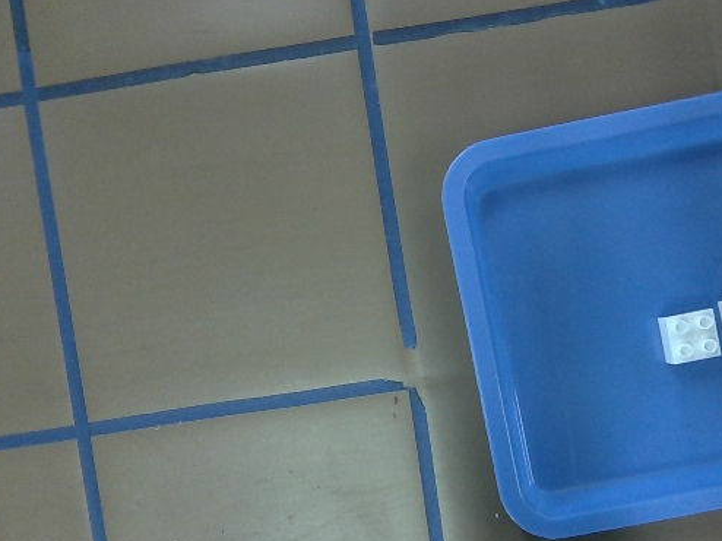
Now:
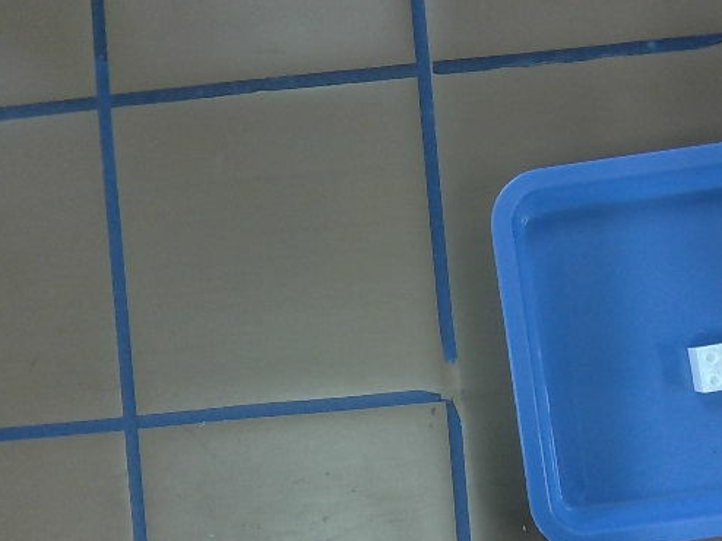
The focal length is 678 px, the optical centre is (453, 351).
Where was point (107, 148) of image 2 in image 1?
[37, 145]
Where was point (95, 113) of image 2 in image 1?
[22, 108]
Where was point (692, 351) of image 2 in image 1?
[661, 321]
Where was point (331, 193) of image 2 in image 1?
[274, 178]
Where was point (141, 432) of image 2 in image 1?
[94, 439]
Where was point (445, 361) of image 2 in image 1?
[405, 348]
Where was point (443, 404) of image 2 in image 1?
[406, 392]
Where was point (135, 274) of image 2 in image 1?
[76, 275]
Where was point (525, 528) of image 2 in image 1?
[497, 515]
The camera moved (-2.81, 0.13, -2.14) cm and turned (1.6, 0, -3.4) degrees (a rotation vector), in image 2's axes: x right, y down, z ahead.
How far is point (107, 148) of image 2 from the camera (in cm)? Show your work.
In image 1: (37, 145)
Lens distortion: small
Corrected for the turn = (37, 145) rotated by (-1.6, 0, 3.4) degrees = (53, 141)
Shift in x = 53 − 107 = -54 px
Pixels from centre = 53 − 453 = -400 px
Depth = (focal length × move right − pixels from centre × move ahead) / shift = (678 × (-2.81) − (-400) × (-2.14)) / (-54) = (-1905.18 − 856) / (-54) = -2761.18 / (-54) = 51.1 cm
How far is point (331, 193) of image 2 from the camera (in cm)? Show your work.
In image 1: (274, 178)
Lens distortion: small
Corrected for the turn = (274, 178) rotated by (-1.6, 0, 3.4) degrees = (285, 188)
Shift in x = 285 − 331 = -46 px
Pixels from centre = 285 − 453 = -168 px
Depth = (focal length × move right − pixels from centre × move ahead) / shift = (678 × (-2.81) − (-168) × (-2.14)) / (-46) = (-1905.18 − 359.52) / (-46) = -2264.7 / (-46) = 49.2 cm
